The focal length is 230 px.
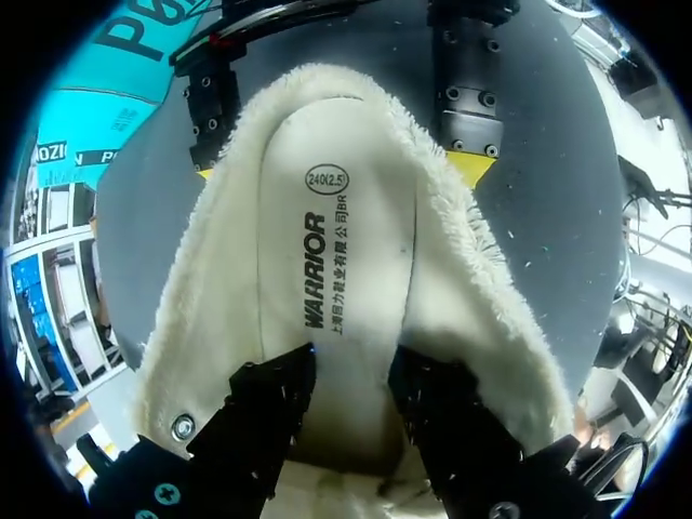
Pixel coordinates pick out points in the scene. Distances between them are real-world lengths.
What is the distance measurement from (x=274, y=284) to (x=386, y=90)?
4.26 inches

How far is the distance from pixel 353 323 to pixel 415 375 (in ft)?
0.115

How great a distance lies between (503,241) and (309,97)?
0.107 meters

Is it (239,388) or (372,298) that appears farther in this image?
(372,298)

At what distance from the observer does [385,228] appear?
3.38 inches

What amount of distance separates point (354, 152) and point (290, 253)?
48mm

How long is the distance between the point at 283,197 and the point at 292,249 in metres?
0.022

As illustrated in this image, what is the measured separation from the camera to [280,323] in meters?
0.100

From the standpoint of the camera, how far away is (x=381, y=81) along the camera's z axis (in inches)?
3.39

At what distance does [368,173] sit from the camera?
8.1 centimetres

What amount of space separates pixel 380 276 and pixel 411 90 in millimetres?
92

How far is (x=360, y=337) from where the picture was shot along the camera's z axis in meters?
0.097

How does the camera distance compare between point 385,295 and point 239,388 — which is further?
point 385,295

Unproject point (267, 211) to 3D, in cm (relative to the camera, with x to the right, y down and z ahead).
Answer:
(-3.6, -2.3, 9.1)

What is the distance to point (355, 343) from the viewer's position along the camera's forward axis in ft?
0.320

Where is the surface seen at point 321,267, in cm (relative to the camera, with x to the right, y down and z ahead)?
(-1.3, 0.1, 9.4)

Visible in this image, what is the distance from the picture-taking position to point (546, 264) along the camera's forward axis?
8.9cm

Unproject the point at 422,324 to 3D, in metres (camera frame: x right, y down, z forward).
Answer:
(0.028, 0.023, 0.086)

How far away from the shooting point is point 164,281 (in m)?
0.140

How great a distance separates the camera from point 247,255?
9.1cm
